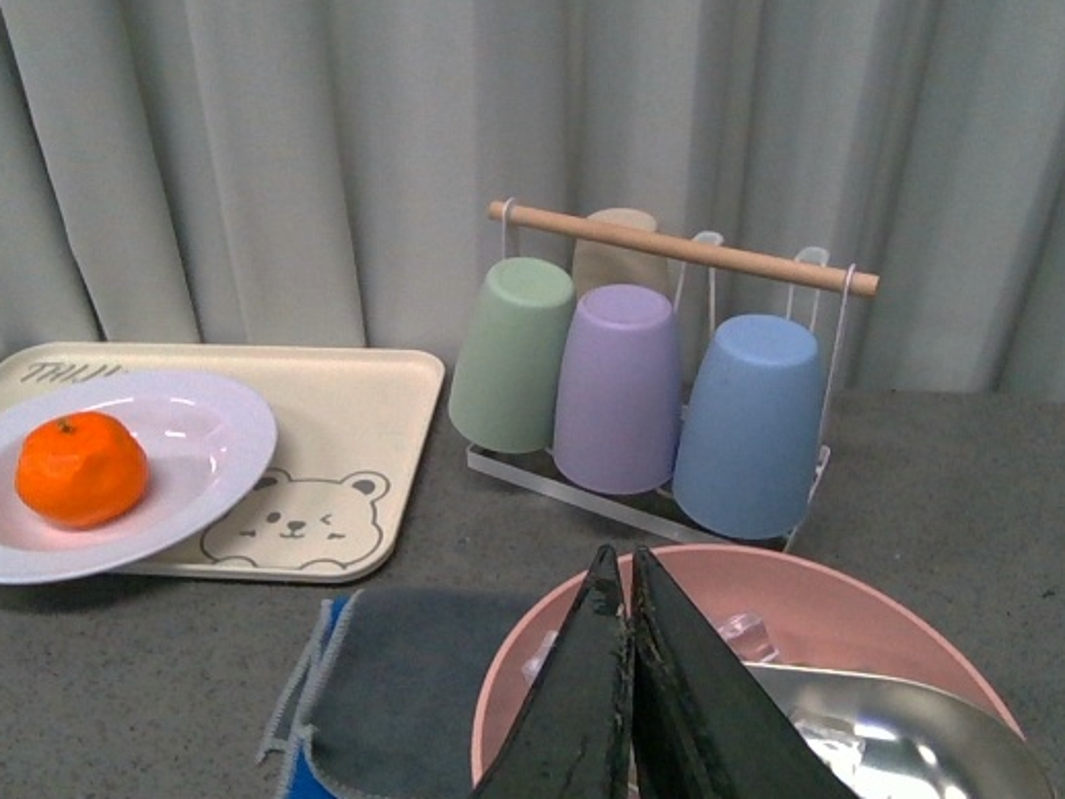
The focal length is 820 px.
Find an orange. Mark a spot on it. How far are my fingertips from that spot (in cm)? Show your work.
Where the fingertips would meet: at (599, 567), depth ≈ 10.0 cm
Orange: at (83, 466), depth ≈ 50.6 cm
Ahead = object depth - fingertip depth = 50.6 - 10.0 = 40.6 cm
Right of the fingertips ≈ -28.8 cm
Down from the fingertips ≈ 2.9 cm
Straight-line distance = √(ahead² + right² + down²) = √(40.6² + (-28.8)² + 2.9²) = 49.9 cm
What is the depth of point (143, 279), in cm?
68.3
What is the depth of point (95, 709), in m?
0.421
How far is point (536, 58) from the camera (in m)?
0.580
